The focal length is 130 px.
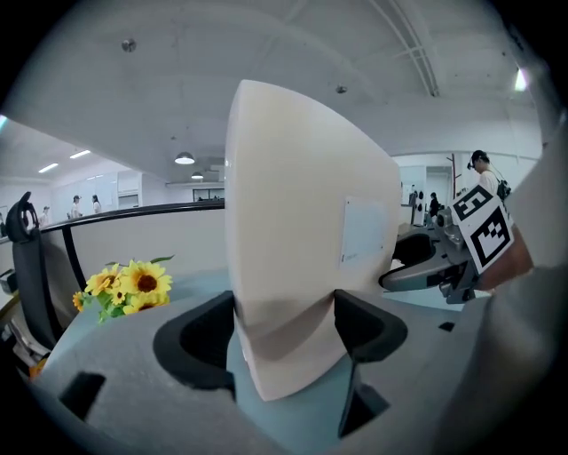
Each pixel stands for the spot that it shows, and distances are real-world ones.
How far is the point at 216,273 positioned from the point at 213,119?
4425mm

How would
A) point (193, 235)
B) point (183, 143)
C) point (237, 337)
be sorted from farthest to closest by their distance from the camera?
point (183, 143) > point (193, 235) > point (237, 337)

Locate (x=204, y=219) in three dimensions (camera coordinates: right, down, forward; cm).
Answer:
(-27.9, -2.2, 43.9)

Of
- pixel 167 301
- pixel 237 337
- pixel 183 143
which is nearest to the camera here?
pixel 167 301

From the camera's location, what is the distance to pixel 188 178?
5317mm

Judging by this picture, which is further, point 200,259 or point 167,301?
point 200,259

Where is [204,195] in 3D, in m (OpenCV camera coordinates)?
(-3.786, -1.460, 5.884)

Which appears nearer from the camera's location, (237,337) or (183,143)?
(237,337)

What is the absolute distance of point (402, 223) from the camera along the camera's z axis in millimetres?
1518

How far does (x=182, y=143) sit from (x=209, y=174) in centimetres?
215.2

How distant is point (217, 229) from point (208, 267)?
15.3 centimetres

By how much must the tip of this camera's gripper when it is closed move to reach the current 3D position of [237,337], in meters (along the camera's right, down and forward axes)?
(-0.101, 0.178, 0.110)

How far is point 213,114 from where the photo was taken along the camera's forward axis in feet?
9.060

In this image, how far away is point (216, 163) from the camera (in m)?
5.562

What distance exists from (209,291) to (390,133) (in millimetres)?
3979

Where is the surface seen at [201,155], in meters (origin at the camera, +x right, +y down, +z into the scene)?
(-3.409, -2.966, 4.778)

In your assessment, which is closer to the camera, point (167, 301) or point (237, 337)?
point (167, 301)

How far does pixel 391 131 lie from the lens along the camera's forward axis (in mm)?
2149

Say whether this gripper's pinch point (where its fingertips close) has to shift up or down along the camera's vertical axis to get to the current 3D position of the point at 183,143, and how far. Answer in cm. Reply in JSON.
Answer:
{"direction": "up", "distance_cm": 288.6}

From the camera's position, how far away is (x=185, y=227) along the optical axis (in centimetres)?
40.9

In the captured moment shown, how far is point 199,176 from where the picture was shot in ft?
17.541

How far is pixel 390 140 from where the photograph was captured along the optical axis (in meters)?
2.258

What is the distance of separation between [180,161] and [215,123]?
5.076 ft

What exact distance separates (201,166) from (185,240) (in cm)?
659.2

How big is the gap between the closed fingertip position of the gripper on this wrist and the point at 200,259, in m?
0.471

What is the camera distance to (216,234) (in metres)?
0.467
